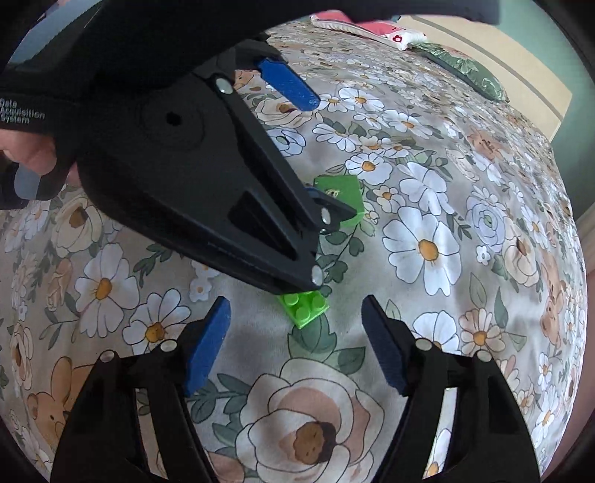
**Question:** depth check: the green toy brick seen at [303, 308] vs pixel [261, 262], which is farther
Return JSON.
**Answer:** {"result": "green toy brick seen at [303, 308]"}

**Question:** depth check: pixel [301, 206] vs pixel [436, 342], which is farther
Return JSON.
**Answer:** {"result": "pixel [436, 342]"}

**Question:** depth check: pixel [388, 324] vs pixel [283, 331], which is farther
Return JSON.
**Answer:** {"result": "pixel [283, 331]"}

